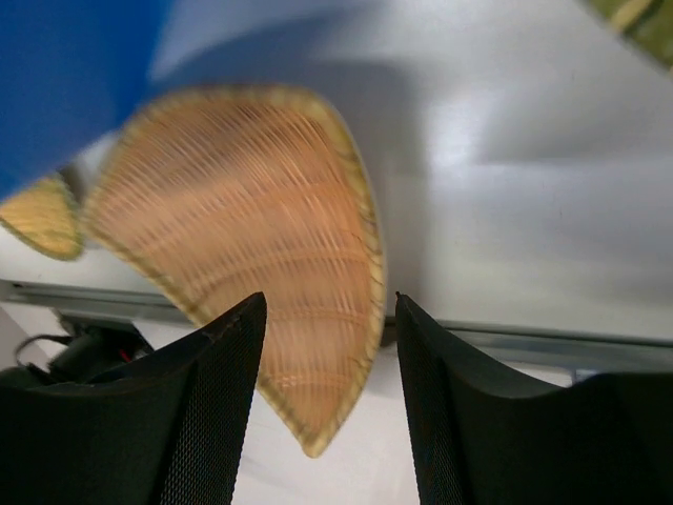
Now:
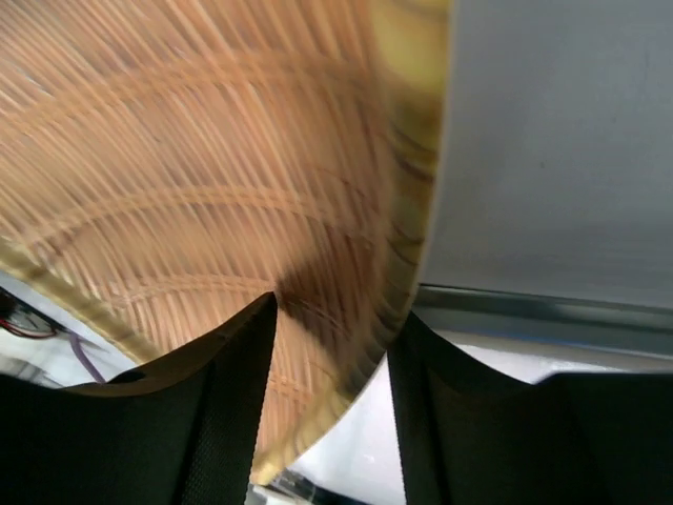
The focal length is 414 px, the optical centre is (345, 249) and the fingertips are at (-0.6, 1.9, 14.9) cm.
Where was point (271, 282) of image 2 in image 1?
[325, 306]
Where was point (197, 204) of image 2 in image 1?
[287, 262]
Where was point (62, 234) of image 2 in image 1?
[210, 284]
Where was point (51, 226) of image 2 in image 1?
[205, 279]
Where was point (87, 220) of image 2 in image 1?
[226, 275]
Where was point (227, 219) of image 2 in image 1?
[303, 269]
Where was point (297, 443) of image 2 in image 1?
[337, 417]
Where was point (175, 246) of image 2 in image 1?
[273, 291]
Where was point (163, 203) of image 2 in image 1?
[269, 263]
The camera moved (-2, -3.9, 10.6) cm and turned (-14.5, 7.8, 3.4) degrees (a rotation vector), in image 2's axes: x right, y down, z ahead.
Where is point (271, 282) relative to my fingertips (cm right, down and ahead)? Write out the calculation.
Match in image 1: (325, 306)
Lens distortion: small
Corrected for the turn = (325, 306) rotated by (14.5, -7.8, -3.4) degrees = (268, 203)
Shift in y = 203 - 282 = -79 px
Pixels from centre = 203 - 249 = -46 px
Depth = (focal length · move down - pixels from centre · move ahead) / shift = (414 · (-3.9) - (-46) · 10.6) / (-79) = (-1614.6 - (-487.6)) / (-79) = -1127 / (-79) = 14.3 cm
Right of the camera = (x - centre x) · depth / focal length = (271 - 345) · 14.3 / 414 = -2.6 cm
Down from the camera = (y - centre y) · depth / focal length = (282 - 249) · 14.3 / 414 = 1.1 cm
From the fingertips = (right, down, depth) - fingertips = (-2.6, 1.1, 14.3) - (-0.6, 1.9, 14.9) = (-2.0, -0.8, -0.6) cm
Between the fingers? maybe
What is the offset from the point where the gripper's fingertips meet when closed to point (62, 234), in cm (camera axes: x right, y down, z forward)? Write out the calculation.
Match in image 1: (210, 284)
Lens distortion: small
Corrected for the turn = (210, 284) rotated by (14.5, -7.8, -3.4) degrees = (142, 188)
Shift in x = 142 - 62 = 80 px
Pixels from centre = 142 - 345 = -203 px
Depth = (focal length · move right - pixels from centre · move ahead) / shift = (414 · (-2) - (-203) · 10.6) / 80 = (-828 - (-2151.8)) / 80 = 1323.8 / 80 = 16.5 cm
Right of the camera = (x - centre x) · depth / focal length = (62 - 345) · 16.5 / 414 = -11.3 cm
Down from the camera = (y - centre y) · depth / focal length = (234 - 249) · 16.5 / 414 = -0.6 cm
From the fingertips = (right, down, depth) - fingertips = (-11.3, -0.6, 16.5) - (-0.6, 1.9, 14.9) = (-10.7, -2.5, 1.6) cm
Between the fingers? no
